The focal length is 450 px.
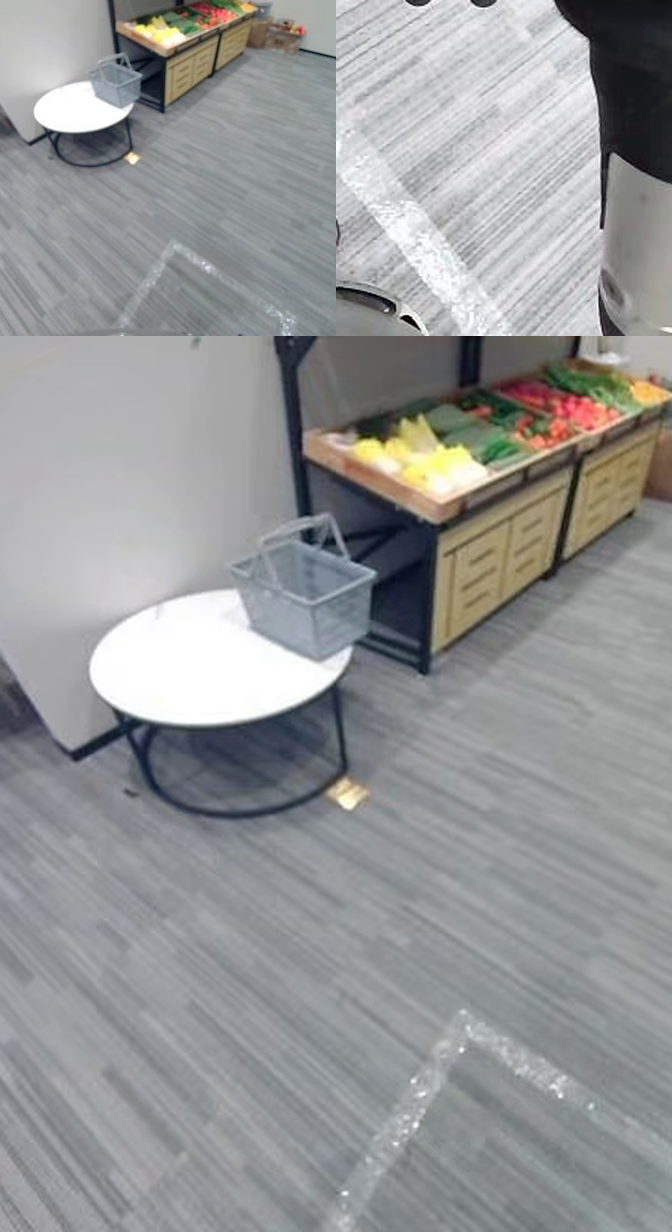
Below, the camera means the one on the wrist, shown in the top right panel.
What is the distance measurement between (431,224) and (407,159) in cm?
8.7

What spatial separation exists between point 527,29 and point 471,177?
226 millimetres

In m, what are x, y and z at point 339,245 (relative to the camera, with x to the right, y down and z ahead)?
(-0.197, 0.091, 0.544)

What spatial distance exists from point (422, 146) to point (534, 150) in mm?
158

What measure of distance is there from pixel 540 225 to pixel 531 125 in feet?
0.45

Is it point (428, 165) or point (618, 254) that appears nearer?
point (618, 254)

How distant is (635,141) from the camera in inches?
2.74

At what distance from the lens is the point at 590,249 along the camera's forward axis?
669 millimetres

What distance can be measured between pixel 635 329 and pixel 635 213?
26 millimetres

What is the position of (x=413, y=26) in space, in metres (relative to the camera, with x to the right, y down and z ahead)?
(-0.121, -0.188, 0.577)

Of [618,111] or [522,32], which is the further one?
[522,32]

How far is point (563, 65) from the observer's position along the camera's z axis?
654mm

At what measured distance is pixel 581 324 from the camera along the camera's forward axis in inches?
26.17

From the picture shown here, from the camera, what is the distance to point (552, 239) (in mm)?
648

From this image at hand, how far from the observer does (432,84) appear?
0.59 meters

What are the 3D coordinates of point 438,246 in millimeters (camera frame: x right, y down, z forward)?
(-84, 98, 589)

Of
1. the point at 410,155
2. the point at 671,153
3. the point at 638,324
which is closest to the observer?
the point at 671,153

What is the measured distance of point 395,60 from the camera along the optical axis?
22.40 inches

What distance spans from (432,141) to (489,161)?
82 mm

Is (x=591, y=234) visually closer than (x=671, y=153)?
No

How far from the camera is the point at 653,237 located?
0.252 ft

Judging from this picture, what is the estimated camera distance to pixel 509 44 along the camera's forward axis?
2.053 ft

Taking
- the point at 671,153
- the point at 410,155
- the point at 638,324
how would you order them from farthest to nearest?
1. the point at 410,155
2. the point at 638,324
3. the point at 671,153
